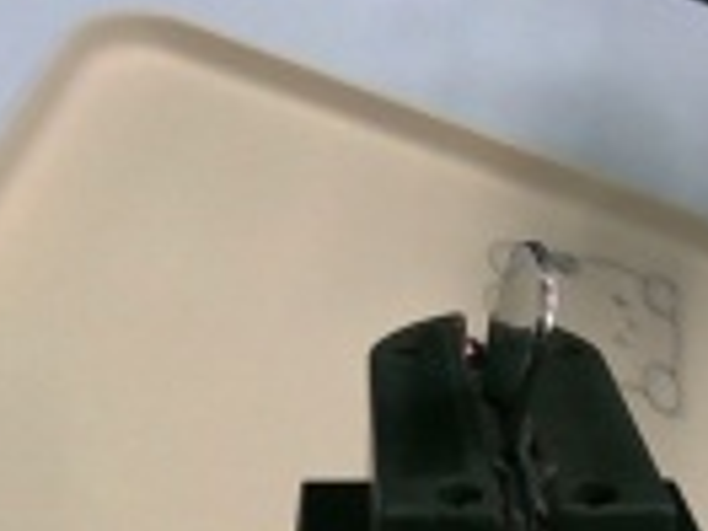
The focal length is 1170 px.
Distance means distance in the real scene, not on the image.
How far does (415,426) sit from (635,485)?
0.02 meters

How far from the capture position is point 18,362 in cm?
30.9

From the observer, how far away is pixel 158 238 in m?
0.36

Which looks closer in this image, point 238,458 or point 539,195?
point 238,458

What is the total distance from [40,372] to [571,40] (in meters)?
0.31

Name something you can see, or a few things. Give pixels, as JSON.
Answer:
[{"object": "thin handle", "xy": [517, 308]}]

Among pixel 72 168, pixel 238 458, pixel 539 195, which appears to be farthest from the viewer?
pixel 539 195

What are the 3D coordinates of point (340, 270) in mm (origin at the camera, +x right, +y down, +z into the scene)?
(-4, 2, 374)

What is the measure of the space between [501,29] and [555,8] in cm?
4.2

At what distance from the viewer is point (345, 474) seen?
1.038 ft

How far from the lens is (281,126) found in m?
0.42

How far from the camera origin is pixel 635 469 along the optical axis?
84 millimetres

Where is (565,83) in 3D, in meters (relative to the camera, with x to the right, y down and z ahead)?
(0.090, -0.077, 0.506)

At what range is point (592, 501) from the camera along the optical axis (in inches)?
3.23

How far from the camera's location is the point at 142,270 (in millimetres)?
348

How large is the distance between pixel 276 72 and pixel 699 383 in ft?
0.61

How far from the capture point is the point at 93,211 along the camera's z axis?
35.8 centimetres

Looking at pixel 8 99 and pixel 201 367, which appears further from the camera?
pixel 8 99
